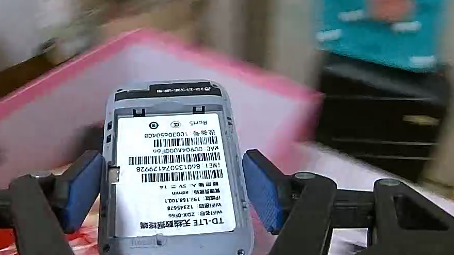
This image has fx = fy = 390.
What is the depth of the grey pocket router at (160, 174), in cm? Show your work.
Real size: about 4.6 cm
Edge pixels: (104, 176), (242, 172)
Size in the image = sqrt((242 - 104)^2 + (176 - 172)^2) = 138 px
Distance from the camera = focal length * real size / size in the image = 390 * 4.6 / 138 = 13.0 cm
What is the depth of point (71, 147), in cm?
39.4
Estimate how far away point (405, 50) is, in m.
0.734
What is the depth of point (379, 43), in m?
0.767
